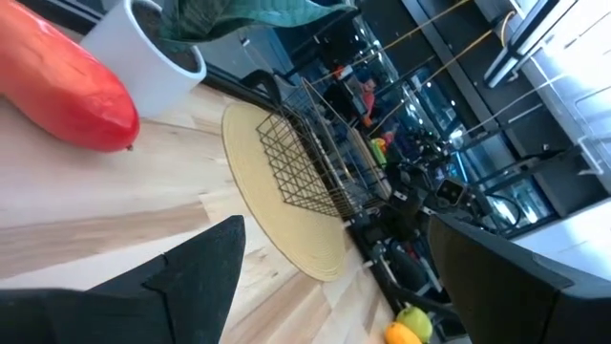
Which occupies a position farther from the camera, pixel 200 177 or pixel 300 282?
pixel 300 282

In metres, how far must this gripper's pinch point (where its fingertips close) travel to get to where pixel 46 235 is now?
0.195

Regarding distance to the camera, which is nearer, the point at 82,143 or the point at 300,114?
the point at 82,143

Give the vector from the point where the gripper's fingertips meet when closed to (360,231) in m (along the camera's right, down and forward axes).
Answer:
(0.119, 0.121, 0.659)

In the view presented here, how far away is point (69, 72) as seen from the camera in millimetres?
203

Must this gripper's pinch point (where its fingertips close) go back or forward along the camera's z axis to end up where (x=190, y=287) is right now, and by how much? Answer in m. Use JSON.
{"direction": "back", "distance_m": 0.040}

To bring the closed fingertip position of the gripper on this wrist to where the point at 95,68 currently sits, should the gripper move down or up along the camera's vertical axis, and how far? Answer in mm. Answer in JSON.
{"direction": "up", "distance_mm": 96}

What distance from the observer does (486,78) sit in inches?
160.61

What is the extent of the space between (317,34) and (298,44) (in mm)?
325

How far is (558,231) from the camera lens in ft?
11.814

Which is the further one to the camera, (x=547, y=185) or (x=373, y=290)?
(x=547, y=185)

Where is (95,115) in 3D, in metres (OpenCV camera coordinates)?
(-0.150, -0.042, 0.216)

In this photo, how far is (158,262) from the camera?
7.1 centimetres

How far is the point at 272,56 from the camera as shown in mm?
4908

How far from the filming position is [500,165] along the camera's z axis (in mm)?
4143

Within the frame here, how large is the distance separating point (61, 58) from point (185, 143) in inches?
6.80

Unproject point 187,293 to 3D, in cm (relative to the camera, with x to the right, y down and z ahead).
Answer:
(-2.7, 2.6, 6.8)

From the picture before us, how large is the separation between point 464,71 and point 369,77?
1258mm

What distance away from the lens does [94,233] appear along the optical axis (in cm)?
21.9

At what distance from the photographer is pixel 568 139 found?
3736 millimetres

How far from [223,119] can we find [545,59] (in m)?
4.121

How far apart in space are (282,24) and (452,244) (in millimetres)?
267

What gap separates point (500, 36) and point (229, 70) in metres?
3.439

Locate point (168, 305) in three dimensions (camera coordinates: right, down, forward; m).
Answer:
(-0.028, 0.026, 0.061)

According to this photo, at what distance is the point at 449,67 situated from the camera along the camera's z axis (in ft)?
13.722

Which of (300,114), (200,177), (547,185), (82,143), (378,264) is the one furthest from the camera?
(547,185)

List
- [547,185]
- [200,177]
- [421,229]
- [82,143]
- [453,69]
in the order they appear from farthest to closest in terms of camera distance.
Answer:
[453,69] > [547,185] > [421,229] > [200,177] > [82,143]
